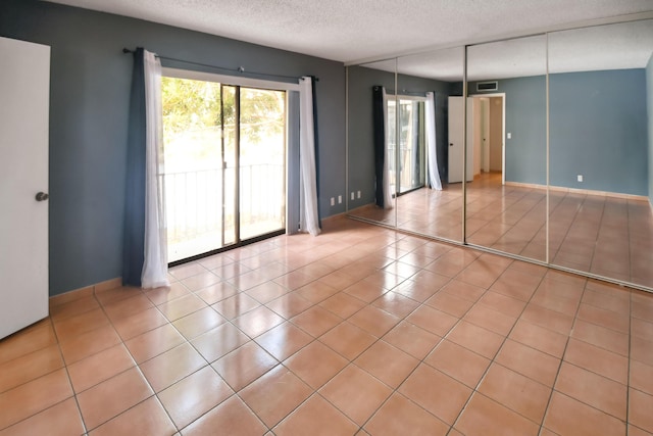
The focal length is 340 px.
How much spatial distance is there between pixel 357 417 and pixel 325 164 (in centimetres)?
409

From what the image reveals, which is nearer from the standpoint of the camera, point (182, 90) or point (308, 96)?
point (182, 90)

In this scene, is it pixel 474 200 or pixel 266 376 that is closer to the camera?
pixel 266 376

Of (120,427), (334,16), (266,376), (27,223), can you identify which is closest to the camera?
(120,427)

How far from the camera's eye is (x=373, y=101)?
572 centimetres

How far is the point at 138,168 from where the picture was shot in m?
3.18

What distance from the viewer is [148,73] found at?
314 cm

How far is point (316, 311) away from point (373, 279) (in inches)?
33.6

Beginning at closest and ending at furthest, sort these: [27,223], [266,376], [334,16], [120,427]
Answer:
[120,427]
[266,376]
[27,223]
[334,16]

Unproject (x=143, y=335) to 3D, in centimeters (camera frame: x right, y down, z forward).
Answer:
(-133, 85, 246)

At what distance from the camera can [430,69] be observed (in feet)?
16.3

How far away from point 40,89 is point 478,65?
4.48m

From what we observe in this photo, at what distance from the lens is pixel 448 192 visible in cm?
508

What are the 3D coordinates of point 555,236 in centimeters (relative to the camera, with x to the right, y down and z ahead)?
(260, 21, 384)

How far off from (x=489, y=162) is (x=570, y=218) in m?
1.18

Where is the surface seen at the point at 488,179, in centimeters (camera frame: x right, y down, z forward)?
(220, -53, 461)

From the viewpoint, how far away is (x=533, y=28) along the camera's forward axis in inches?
136

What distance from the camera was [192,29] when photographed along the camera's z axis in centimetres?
350

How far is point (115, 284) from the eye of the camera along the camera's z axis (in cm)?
326

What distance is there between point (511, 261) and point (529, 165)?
1.24 meters

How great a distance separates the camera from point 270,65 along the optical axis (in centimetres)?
432

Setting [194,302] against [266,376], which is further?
[194,302]

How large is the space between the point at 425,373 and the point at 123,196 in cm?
303
